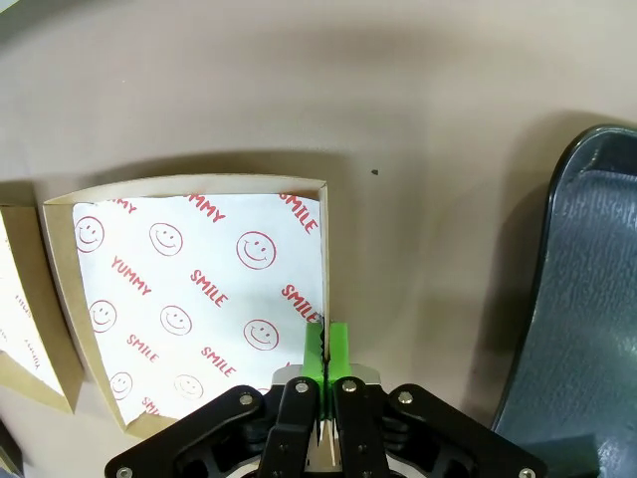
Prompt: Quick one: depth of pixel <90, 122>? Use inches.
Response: Approximately 5.7 in

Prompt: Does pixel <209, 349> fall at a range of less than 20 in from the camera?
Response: Yes

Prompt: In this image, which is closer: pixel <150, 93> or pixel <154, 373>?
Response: Pixel <150, 93>

